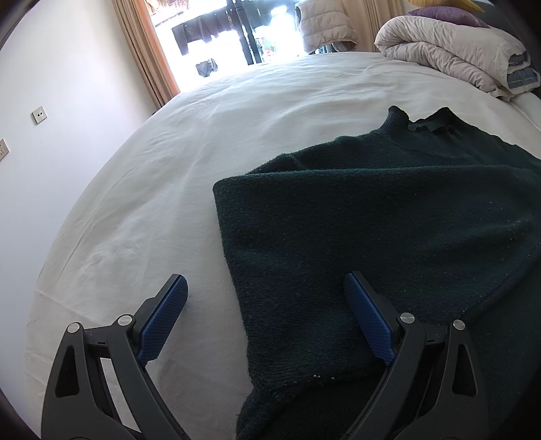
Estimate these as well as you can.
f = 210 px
Find the sweater and give the pixel.
Answer:
x=389, y=237
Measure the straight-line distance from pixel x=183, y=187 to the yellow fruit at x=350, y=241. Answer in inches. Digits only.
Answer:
Yellow fruit not visible
Who's closer to the camera, pixel x=270, y=53 or pixel x=99, y=184?
Answer:
pixel x=99, y=184
